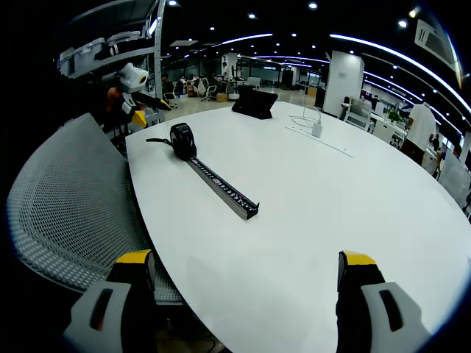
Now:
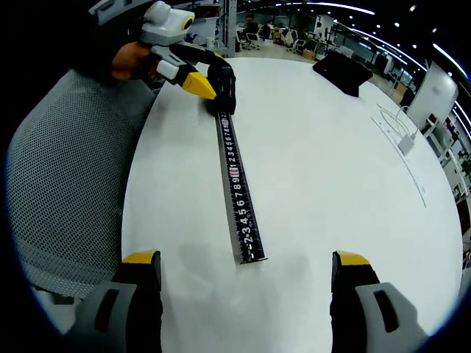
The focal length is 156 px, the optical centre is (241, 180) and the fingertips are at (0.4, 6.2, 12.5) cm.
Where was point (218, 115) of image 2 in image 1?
[188, 159]
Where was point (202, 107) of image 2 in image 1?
[171, 157]
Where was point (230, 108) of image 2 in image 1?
[193, 152]
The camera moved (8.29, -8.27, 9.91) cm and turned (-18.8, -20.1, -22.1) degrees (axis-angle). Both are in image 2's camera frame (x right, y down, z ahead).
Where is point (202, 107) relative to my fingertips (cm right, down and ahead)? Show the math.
Same point in image 1: (171, 157)
Lens distortion: small
With the camera's turn undone = (171, 157) rotated by (18.8, 20.1, 22.1) degrees = (248, 89)
Disparity in x = 248 - 202 = 46 px
Pixels from centre = 248 - 241 = 7 px
Depth = (focal length · move right - pixels from centre · move ahead) / disparity = (156 · 8.29 - 7 · 9.91) / 46 = (1293.24 - 69.37) / 46 = 1223.87 / 46 = 26.6 cm
Right of the camera ≈ -7.4 cm
Down from the camera ≈ -13.8 cm
Offset = (right, down, depth) - fingertips = (-7.4, -13.8, 26.6) - (0.4, 6.2, 12.5) = (-7.8, -20.0, 14.1) cm
Between the fingers? no
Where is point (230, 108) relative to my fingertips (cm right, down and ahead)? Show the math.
Same point in image 1: (193, 152)
Lens distortion: small
With the camera's turn undone = (193, 152) rotated by (18.8, 20.1, 22.1) degrees = (272, 89)
Disparity in x = 272 - 230 = 42 px
Pixels from centre = 272 - 241 = 31 px
Depth = (focal length · move right - pixels from centre · move ahead) / disparity = (156 · 8.29 - 31 · 9.91) / 42 = (1293.24 - 307.21) / 42 = 986.03 / 42 = 23.5 cm
Right of the camera ≈ -1.8 cm
Down from the camera ≈ -11.8 cm
Offset = (right, down, depth) - fingertips = (-1.8, -11.8, 23.5) - (0.4, 6.2, 12.5) = (-2.2, -18.0, 11.0) cm
Between the fingers? no
